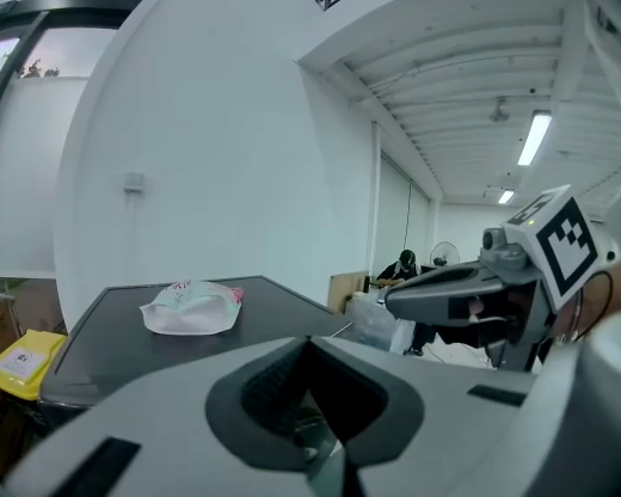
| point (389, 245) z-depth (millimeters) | 2747 |
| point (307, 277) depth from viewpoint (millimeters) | 1331 |
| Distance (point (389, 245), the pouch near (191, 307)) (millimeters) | 2881 |
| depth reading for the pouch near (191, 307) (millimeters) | 279 |
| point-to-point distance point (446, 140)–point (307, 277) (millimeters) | 2915 |
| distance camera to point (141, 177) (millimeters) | 573 |
